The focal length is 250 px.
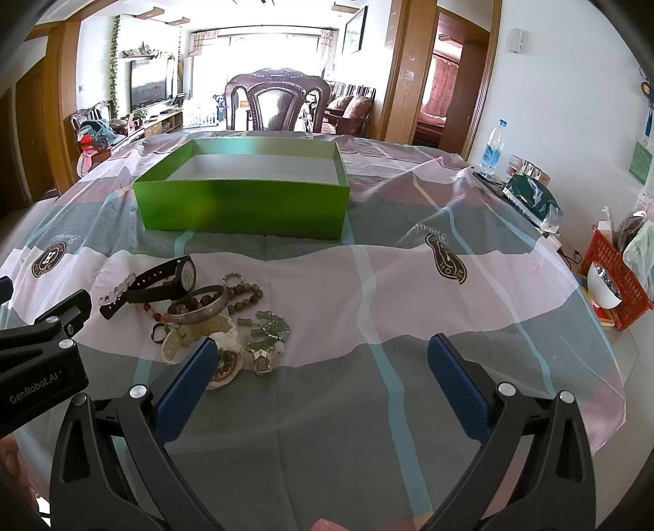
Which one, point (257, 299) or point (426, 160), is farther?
point (426, 160)

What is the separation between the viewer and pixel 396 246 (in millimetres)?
315

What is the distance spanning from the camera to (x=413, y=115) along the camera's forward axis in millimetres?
1899

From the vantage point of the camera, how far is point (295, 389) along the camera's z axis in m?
0.170

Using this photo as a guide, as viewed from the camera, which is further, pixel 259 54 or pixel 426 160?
pixel 259 54

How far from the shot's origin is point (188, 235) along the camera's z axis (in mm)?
284

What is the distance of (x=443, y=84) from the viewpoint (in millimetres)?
3683

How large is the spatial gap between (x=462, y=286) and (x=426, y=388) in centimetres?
15.1

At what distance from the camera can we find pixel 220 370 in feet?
0.524

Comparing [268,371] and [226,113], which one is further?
[226,113]

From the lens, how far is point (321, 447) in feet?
0.452

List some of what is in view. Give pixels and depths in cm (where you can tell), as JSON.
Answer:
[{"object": "dark green bag", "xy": [531, 200], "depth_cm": 42.0}, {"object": "red basket", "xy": [613, 266]}, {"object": "silver bangle", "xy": [200, 306]}, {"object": "white watch", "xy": [222, 344], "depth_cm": 15.3}, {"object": "open green box", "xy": [245, 204], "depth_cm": 27.3}, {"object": "carved wooden chair", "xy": [278, 102], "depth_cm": 89.3}]

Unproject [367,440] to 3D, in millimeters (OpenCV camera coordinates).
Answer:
(31, 123, 144)

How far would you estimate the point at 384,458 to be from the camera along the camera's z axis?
0.133 m

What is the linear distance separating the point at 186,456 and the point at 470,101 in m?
3.535

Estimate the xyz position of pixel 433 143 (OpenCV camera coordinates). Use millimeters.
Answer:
(1728, -1938, 3381)

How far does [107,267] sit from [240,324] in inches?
7.81

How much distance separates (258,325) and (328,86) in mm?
1040
